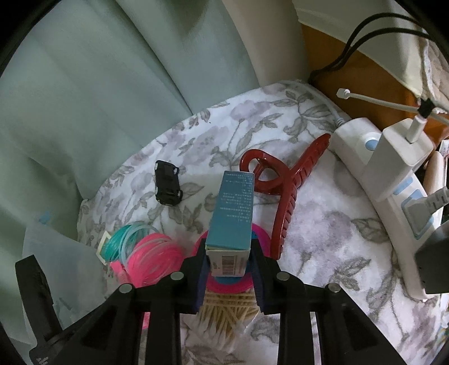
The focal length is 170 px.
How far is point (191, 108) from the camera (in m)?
0.256
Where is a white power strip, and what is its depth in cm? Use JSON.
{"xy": [354, 141], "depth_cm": 11.0}
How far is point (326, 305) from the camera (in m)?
0.056
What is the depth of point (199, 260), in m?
0.091
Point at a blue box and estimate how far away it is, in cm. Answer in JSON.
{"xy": [228, 241], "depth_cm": 9.0}
